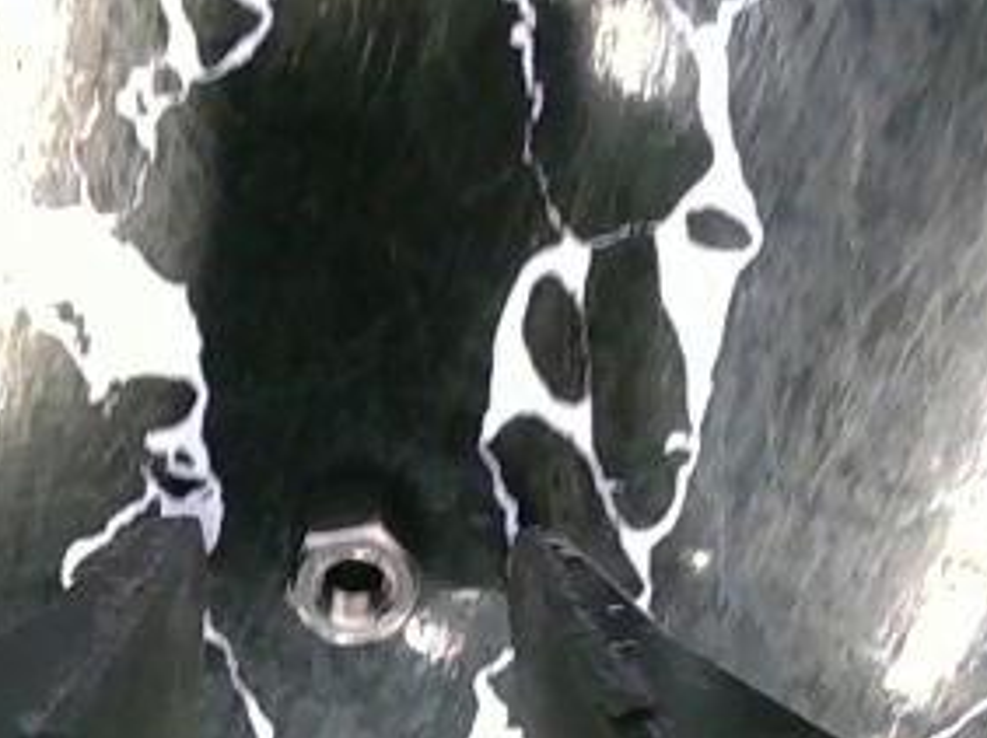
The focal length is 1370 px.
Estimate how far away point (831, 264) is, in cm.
14.0
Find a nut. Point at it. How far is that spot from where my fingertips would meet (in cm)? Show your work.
Where the fingertips would meet: pixel (354, 571), depth ≈ 14.9 cm
Nut: pixel (355, 582), depth ≈ 15.2 cm
Ahead = object depth - fingertip depth = 15.2 - 14.9 = 0.3 cm
Right of the fingertips ≈ 0.0 cm
Down from the fingertips ≈ 0.2 cm
Total distance = sqrt(ahead^2 + right^2 + down^2) = sqrt(0.3^2 + 0.0^2 + 0.2^2) = 0.4 cm
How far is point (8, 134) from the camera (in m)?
0.14
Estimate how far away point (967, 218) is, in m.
0.14
